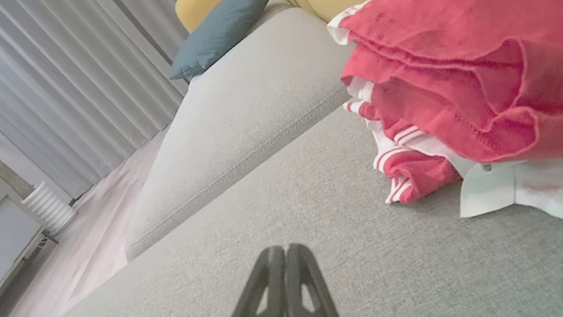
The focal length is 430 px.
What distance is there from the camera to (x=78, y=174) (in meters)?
4.124

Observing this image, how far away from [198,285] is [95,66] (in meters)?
3.874

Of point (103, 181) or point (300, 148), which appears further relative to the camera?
point (103, 181)

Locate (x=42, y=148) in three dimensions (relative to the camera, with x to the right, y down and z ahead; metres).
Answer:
(-2.225, -0.093, 4.013)

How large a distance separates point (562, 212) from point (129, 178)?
10.770ft

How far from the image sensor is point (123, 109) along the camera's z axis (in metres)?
3.928

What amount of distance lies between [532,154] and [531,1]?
100 mm

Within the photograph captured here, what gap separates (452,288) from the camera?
18.5cm

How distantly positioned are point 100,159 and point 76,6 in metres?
1.313

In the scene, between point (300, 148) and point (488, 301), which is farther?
point (300, 148)

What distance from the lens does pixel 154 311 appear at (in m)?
0.343

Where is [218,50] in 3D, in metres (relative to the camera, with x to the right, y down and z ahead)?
(-0.239, -0.406, 1.711)

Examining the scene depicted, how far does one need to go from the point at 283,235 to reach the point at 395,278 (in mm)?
110

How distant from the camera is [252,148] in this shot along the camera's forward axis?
678 mm

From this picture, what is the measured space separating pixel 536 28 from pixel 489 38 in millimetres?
21

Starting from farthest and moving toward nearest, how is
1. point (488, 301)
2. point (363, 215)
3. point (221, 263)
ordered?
point (221, 263) > point (363, 215) > point (488, 301)

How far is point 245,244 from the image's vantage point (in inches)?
12.98

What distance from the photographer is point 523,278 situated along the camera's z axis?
17.0cm

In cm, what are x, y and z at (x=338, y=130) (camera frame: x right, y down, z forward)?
(5.2, -2.5, 40.1)

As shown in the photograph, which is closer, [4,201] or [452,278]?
[452,278]

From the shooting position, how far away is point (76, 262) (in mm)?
2316

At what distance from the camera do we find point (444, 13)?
0.732 ft

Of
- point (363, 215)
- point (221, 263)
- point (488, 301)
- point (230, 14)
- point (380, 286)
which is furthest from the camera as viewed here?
point (230, 14)
